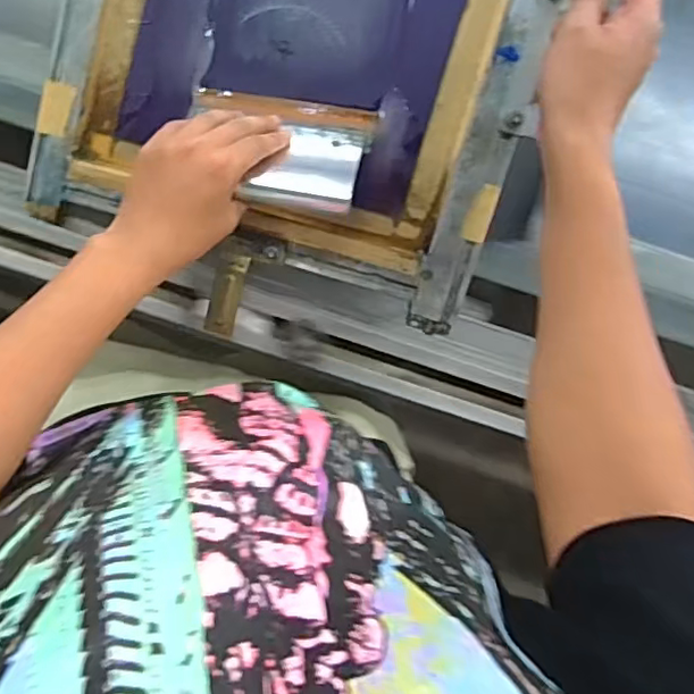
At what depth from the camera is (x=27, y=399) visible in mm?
380

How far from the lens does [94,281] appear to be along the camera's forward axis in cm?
39.5

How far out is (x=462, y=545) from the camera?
0.420 m

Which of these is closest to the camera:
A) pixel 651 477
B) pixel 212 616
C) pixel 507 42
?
pixel 212 616

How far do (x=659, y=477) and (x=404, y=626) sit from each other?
18.6cm

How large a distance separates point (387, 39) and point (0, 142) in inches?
22.21

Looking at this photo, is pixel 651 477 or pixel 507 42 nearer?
pixel 651 477

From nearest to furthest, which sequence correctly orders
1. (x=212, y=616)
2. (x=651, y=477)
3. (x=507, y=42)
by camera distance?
1. (x=212, y=616)
2. (x=651, y=477)
3. (x=507, y=42)

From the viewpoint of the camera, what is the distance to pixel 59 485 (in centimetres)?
36.1

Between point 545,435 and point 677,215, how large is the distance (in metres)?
0.388

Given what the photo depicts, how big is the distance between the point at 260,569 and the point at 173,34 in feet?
1.442

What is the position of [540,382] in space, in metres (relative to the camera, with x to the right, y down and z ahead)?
(0.117, 0.015, 0.465)

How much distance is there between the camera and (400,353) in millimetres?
642

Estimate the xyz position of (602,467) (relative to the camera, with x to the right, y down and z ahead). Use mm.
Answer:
(136, 60, 426)

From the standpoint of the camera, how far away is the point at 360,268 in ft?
1.859

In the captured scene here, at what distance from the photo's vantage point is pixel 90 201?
1.823ft

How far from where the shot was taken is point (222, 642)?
0.274 metres

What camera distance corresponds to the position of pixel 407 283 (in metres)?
0.567

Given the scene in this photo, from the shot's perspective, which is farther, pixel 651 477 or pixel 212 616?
pixel 651 477

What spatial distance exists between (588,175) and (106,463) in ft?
1.154

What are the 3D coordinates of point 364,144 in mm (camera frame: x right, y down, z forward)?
(11, -165, 513)

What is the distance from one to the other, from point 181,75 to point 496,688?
0.483 m
